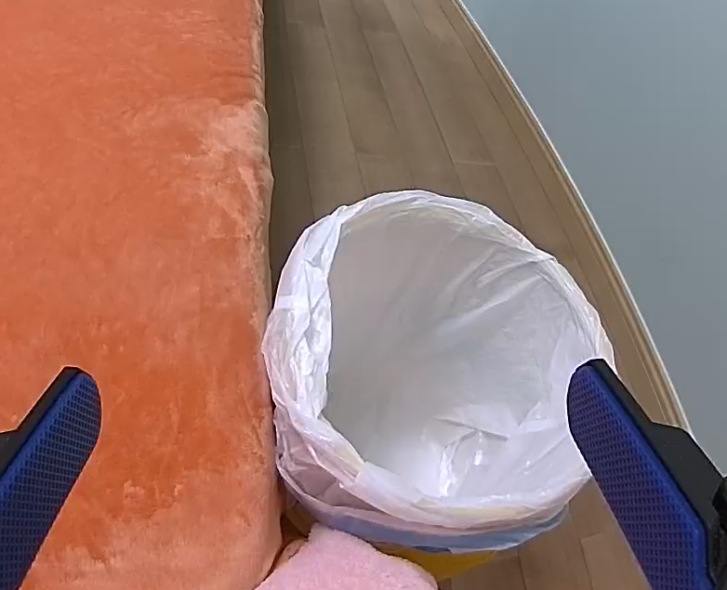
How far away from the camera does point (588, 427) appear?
0.11 m

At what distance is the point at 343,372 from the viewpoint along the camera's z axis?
21.43 inches

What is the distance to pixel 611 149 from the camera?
1.16 meters

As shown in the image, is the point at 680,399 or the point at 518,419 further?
the point at 680,399

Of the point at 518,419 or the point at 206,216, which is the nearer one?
the point at 206,216

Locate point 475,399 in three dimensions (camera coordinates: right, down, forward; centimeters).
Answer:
(10.7, 10.1, 54.2)

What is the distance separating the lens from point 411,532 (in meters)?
0.32

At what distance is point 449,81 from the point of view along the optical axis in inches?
61.48

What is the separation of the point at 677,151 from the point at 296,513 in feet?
3.17

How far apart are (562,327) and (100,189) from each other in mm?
385

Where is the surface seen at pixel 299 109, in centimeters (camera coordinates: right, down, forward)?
(-15.1, -44.1, 132.2)

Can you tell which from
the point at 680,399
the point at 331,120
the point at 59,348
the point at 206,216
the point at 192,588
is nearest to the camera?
the point at 192,588

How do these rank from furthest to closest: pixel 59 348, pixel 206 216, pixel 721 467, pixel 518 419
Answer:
pixel 721 467 → pixel 518 419 → pixel 206 216 → pixel 59 348

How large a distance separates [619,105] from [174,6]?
3.090ft

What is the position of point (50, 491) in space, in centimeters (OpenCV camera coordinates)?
(-5.4, 3.6, 8.7)

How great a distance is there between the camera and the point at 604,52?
114.2 centimetres

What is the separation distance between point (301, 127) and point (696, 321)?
37.22 inches

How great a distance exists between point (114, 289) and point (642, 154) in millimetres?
1052

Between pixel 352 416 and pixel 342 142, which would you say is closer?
pixel 352 416

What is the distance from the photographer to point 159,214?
0.42 meters

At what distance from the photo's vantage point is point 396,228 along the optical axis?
17.61 inches

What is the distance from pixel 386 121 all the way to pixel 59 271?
1.12 m

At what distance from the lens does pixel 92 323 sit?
1.143 ft
